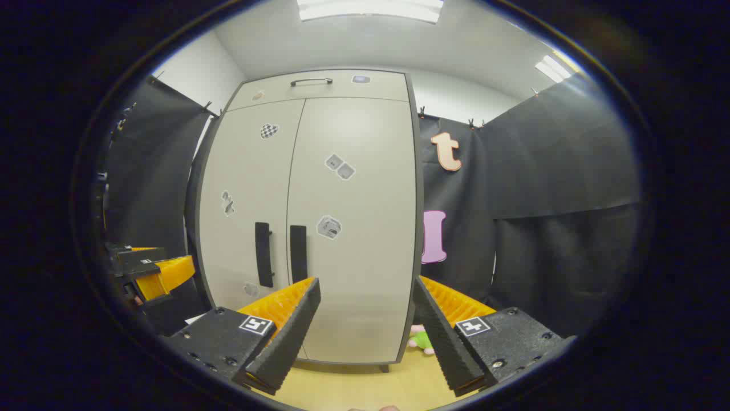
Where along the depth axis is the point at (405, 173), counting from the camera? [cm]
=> Approximately 34.4 cm.
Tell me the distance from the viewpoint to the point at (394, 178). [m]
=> Approximately 0.343 m.
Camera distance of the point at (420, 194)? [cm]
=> Approximately 33.7 cm.
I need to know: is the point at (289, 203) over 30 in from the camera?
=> No.
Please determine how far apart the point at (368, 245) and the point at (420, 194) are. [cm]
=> Approximately 14.7 cm.
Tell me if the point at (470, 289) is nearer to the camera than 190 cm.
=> Yes.
